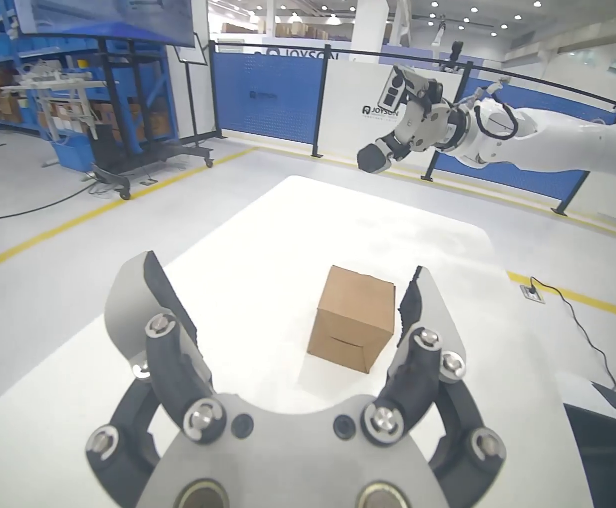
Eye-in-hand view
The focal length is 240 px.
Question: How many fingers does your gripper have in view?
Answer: Two fingers

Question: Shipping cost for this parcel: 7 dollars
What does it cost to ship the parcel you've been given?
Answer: 7 dollars

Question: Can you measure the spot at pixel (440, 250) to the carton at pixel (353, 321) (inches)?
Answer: Straight line: 16.1 inches.

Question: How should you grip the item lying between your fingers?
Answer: Gently by opposite sides, without crushing it

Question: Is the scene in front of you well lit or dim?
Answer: The scene is brightly lit, with the white surfaces looking almost washed out.

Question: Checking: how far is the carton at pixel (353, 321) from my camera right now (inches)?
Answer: The carton at pixel (353, 321) sits about 9.3 inches away.

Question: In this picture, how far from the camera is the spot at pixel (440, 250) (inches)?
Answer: I'd estimate 21.5 inches.

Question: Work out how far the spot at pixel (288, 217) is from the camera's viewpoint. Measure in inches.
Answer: About 21.9 inches from the camera.

